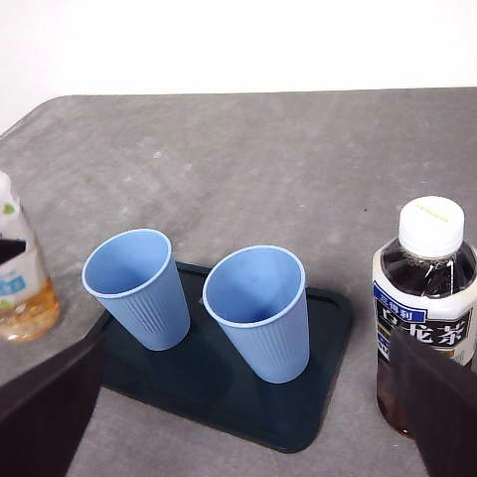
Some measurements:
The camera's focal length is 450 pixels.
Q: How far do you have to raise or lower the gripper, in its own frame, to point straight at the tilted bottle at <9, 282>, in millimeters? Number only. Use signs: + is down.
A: 123
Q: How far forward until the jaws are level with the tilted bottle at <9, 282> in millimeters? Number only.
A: 279
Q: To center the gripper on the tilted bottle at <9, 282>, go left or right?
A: left
